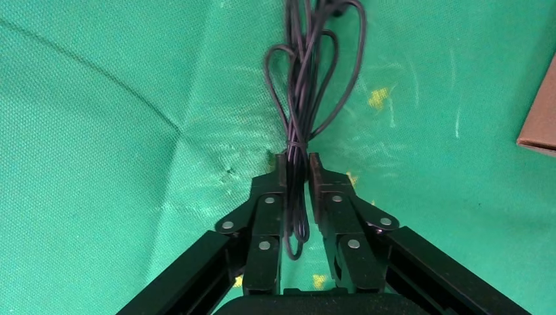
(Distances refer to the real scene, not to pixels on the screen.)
> Q: distance between the spot at (24, 273) and the spot at (16, 104)?
9.9 cm
> depth from camera for the spot at (350, 44)
17.5 cm
> What depth would a depth sensor at the camera report for the spot at (482, 130)?
21.6 cm
